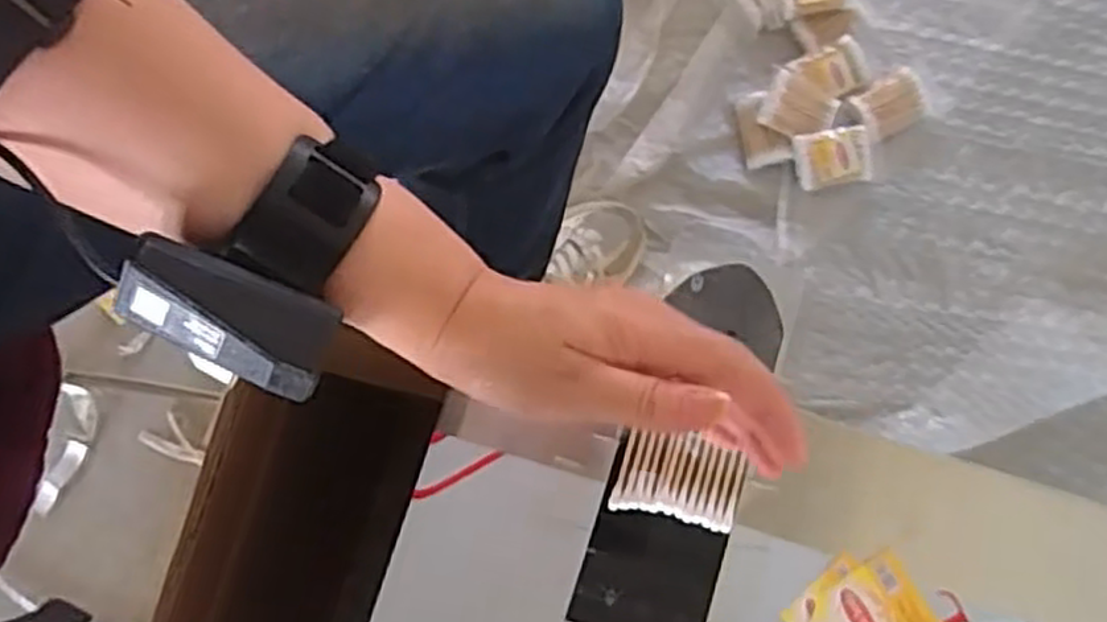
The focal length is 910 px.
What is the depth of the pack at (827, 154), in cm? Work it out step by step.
Edges: (794, 165), (871, 149)
Real span ~ 8.0 cm
Span in pixels = sqrt((871 - 794)**2 + (165 - 149)**2) = 79 px
Distance = focal length * real span / span in pixels = 910 * 8.0 / 79 = 92.2 cm
